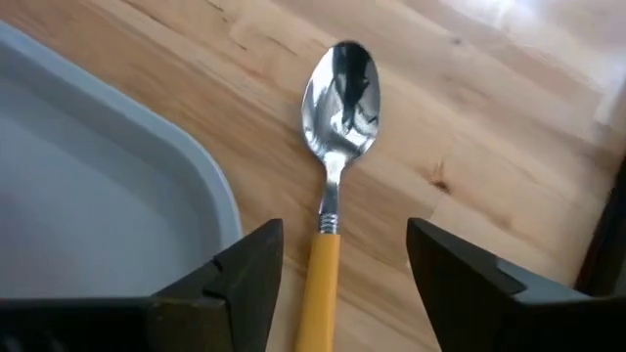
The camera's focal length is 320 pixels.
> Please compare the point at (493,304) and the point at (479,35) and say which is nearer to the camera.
The point at (493,304).
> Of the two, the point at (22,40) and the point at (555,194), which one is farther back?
The point at (555,194).
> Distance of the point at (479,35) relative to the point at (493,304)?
18.2 cm.
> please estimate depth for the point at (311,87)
16.4 cm.
